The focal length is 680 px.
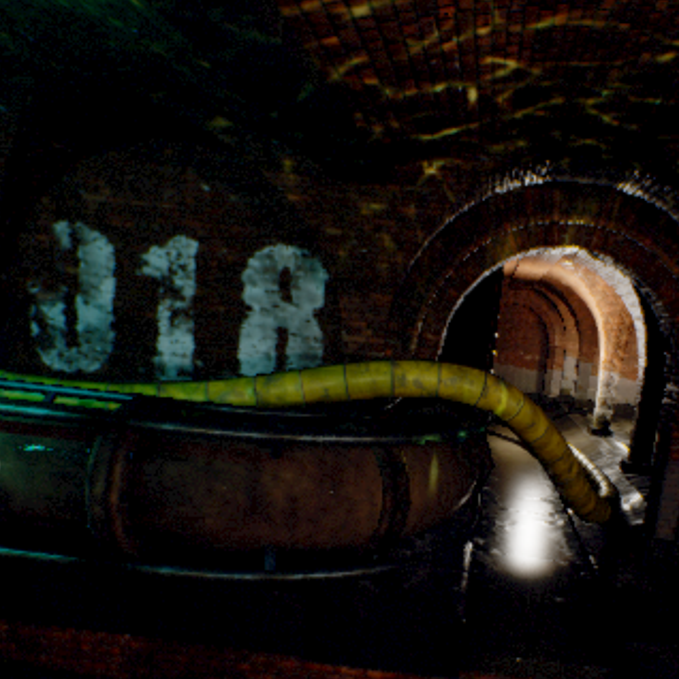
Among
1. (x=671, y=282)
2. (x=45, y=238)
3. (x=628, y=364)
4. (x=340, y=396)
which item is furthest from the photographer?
(x=628, y=364)

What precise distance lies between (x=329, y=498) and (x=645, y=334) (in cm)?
997

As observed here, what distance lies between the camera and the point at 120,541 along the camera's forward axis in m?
5.19

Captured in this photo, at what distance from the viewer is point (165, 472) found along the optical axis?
16.9 feet

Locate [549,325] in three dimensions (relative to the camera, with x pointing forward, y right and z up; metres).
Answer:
(27.65, 8.72, 0.51)

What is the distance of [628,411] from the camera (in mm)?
27192

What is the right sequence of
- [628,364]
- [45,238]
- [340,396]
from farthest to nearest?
[628,364], [45,238], [340,396]

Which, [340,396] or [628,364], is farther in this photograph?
[628,364]

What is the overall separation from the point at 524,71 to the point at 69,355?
718 centimetres

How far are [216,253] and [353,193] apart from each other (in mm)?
2258

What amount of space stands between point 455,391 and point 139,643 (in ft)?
14.3

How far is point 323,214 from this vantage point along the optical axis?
330 inches

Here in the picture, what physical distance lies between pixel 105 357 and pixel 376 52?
6.45 m

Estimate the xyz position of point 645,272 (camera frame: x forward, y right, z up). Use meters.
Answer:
(8.31, 3.85, 0.83)

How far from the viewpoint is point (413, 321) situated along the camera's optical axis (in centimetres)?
882

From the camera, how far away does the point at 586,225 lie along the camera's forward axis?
8446 mm

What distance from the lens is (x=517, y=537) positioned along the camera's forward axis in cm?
991

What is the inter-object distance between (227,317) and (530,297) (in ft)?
67.4

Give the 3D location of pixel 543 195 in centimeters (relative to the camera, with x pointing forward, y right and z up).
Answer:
(843, 251, 170)

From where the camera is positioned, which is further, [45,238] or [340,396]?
[45,238]

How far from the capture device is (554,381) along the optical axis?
90.4 feet

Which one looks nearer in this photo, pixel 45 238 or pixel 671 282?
pixel 671 282

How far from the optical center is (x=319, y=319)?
920cm
